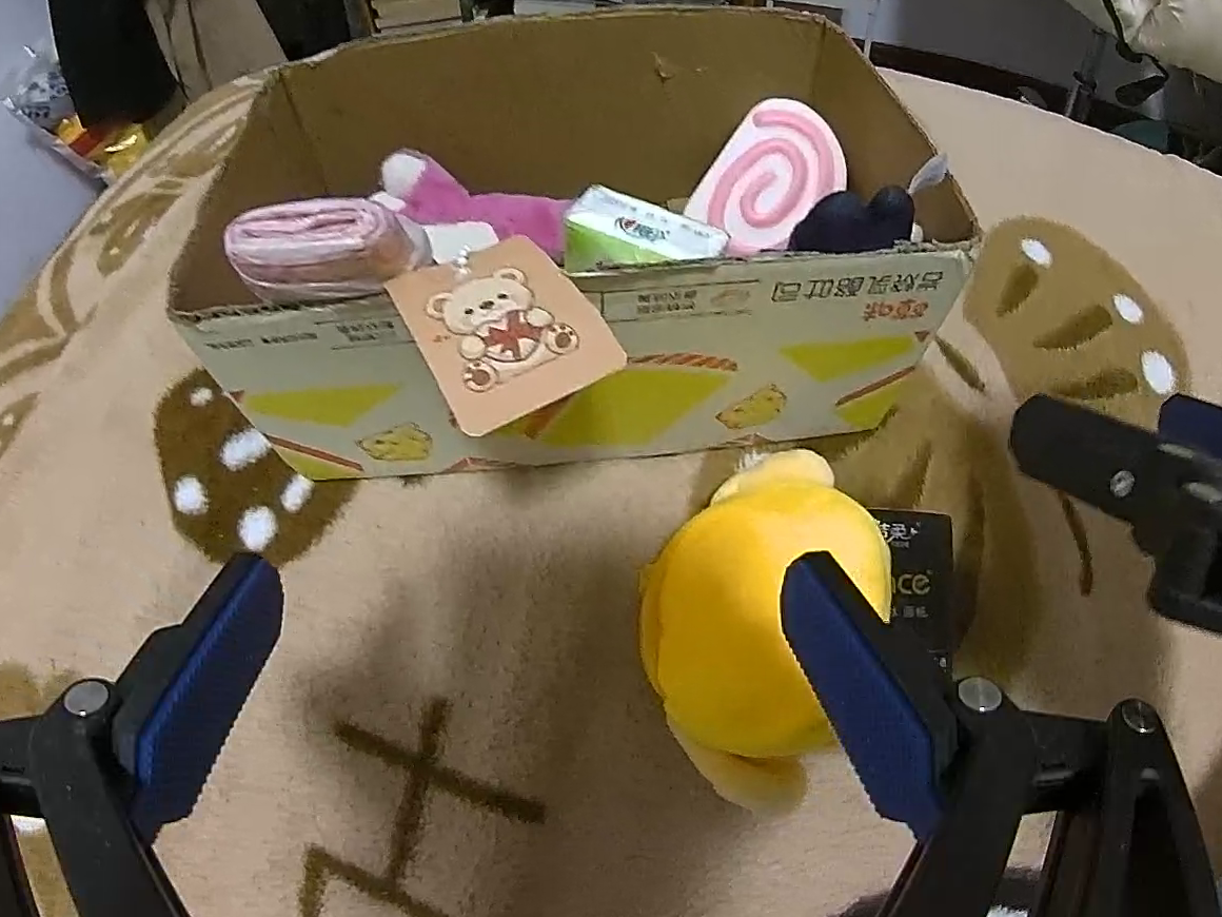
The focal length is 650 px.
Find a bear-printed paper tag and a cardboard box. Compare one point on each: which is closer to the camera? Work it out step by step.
Bear-printed paper tag: at (509, 339), depth ~ 14.3 cm
Cardboard box: at (766, 349), depth ~ 18.9 cm
Comparison: 14.3 < 18.9
Answer: bear-printed paper tag
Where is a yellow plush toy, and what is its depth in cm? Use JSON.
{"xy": [743, 710], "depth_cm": 15.3}
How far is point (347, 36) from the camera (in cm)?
107.3
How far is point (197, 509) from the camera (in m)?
0.243
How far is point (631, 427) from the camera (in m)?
0.225
